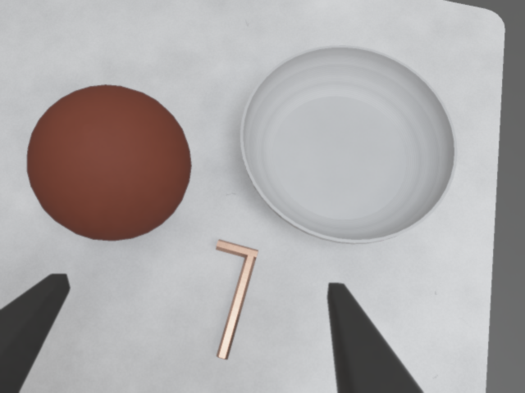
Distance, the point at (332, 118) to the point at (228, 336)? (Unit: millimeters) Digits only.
122
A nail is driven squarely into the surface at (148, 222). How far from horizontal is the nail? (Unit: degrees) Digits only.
7
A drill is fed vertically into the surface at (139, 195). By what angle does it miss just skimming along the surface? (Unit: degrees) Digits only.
38
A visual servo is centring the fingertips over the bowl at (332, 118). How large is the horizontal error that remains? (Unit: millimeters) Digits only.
98
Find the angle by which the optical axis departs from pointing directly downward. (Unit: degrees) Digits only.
19
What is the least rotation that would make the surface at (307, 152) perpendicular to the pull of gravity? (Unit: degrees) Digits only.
0
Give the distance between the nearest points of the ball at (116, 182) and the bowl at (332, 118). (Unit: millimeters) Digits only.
23
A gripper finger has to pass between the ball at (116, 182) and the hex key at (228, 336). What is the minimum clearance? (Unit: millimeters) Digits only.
26
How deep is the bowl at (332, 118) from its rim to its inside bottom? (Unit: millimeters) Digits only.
22
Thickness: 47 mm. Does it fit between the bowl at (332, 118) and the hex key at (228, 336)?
no
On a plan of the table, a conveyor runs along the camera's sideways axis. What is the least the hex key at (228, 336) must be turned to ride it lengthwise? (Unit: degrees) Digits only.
75
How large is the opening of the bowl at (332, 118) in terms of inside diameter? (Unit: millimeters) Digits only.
99
